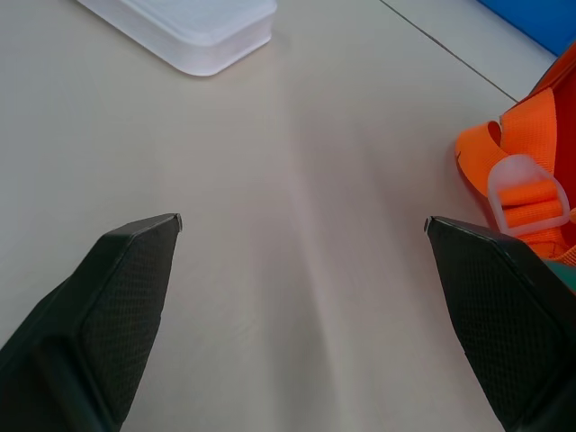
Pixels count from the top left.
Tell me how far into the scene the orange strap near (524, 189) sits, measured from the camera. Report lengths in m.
0.183

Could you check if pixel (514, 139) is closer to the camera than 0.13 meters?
No.

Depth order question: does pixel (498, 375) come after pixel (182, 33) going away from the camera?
No.

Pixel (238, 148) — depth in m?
0.177

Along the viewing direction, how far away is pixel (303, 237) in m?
0.161

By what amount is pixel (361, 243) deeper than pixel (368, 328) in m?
0.022

